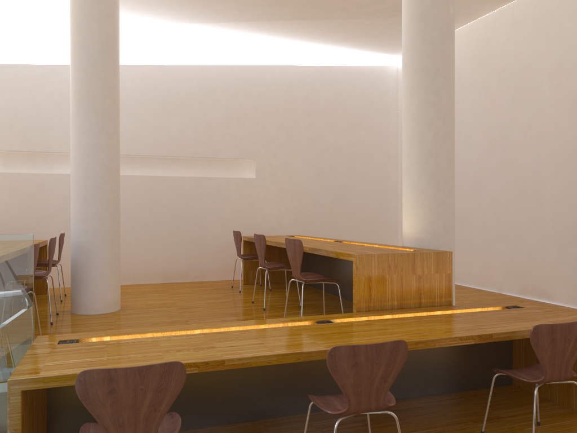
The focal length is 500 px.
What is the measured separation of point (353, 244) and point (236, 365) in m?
2.30

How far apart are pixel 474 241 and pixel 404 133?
2.38m

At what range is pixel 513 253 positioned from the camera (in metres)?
5.37

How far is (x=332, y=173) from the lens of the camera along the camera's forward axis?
722 cm

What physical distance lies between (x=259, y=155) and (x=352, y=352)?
5.01 metres

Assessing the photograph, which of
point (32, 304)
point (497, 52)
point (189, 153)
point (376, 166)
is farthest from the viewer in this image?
point (376, 166)

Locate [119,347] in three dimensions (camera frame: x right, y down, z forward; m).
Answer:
(-0.82, 0.64, 2.43)

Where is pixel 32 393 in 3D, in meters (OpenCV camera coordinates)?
(-1.14, 0.79, 2.23)

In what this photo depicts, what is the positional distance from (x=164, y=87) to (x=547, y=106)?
14.7 feet

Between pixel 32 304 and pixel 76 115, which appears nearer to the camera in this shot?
pixel 32 304

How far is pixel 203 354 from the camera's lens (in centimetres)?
230

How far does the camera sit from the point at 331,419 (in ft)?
9.96

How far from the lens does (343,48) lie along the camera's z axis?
7087 millimetres

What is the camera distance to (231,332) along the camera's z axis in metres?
2.72

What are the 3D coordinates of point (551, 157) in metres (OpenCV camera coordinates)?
(2.58, -0.58, 4.89)

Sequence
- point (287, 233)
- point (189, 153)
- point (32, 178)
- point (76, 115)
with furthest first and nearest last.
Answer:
point (287, 233), point (189, 153), point (32, 178), point (76, 115)

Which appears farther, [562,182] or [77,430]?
[562,182]

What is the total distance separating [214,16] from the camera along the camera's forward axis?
19.3ft

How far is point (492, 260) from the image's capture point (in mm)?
5671

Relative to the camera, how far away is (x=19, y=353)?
7.82 feet

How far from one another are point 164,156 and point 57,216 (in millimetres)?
1493

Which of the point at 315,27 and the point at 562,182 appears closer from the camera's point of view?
the point at 562,182

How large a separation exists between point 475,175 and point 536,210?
100 cm
